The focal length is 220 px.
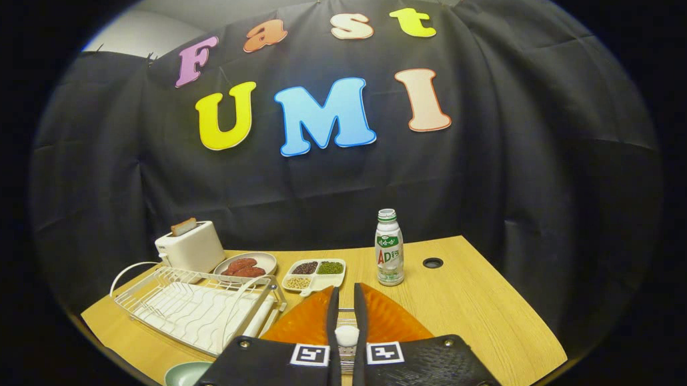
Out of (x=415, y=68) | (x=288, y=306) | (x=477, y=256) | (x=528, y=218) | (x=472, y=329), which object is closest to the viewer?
(x=472, y=329)

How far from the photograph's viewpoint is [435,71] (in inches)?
25.71

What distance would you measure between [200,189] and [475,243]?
114.9cm

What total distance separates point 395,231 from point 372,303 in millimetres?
319

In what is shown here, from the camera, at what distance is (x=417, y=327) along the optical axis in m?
0.079

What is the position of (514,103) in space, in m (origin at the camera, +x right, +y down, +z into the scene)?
(0.598, -0.375, 0.527)

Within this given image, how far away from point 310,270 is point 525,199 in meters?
0.728

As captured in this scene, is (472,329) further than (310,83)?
No

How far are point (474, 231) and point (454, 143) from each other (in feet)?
1.268

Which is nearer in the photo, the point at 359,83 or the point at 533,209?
the point at 533,209

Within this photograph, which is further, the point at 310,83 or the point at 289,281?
the point at 310,83

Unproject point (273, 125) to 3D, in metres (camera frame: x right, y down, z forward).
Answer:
(-0.253, -0.284, 0.730)

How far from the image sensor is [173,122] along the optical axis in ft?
2.407

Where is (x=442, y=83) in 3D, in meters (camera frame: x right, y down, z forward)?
(0.365, -0.474, 0.661)

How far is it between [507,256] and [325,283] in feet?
2.133

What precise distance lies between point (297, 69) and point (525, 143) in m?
0.865

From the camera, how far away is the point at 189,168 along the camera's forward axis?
2.530 feet

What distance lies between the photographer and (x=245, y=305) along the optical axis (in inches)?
15.12

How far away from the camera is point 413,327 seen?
3.14 inches

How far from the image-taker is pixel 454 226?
2.434 feet

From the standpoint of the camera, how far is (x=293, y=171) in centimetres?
75.7

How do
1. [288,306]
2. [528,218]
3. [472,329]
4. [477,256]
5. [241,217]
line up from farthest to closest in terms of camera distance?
[241,217]
[528,218]
[477,256]
[288,306]
[472,329]

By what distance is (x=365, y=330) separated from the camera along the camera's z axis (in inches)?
3.19
